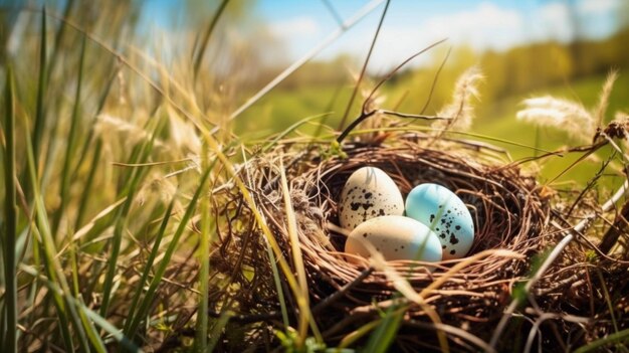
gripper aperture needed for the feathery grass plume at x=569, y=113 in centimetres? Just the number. 1.3
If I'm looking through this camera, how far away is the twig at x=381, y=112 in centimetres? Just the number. 26.0
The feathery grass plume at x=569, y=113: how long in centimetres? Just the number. 3.2
